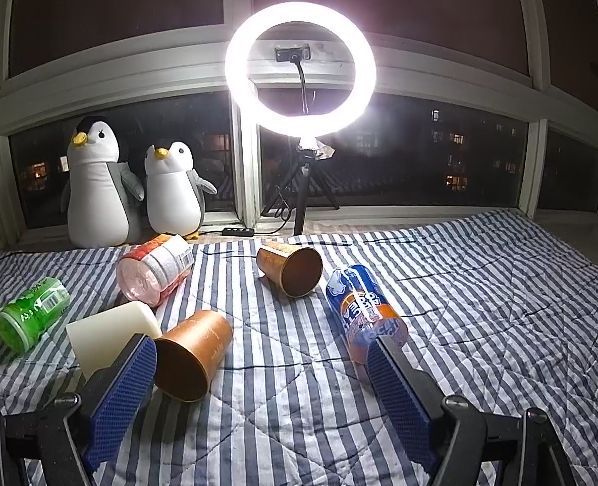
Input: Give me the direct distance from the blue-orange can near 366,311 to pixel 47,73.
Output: Taking depth into account, the blue-orange can near 366,311 and pixel 47,73 are 82.1cm apart.
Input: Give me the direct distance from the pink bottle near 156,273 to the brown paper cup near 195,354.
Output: Taking depth into account, the pink bottle near 156,273 and the brown paper cup near 195,354 are 17.1cm apart.
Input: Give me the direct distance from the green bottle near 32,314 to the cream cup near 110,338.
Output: Taking depth into account, the green bottle near 32,314 and the cream cup near 110,338 are 16.6cm apart.
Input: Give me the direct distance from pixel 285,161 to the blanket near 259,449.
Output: Taking depth into account, pixel 285,161 and the blanket near 259,449 are 59.4cm apart.
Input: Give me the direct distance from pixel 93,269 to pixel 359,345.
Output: Taking depth into account, pixel 93,269 and pixel 359,345 are 48.7cm apart.
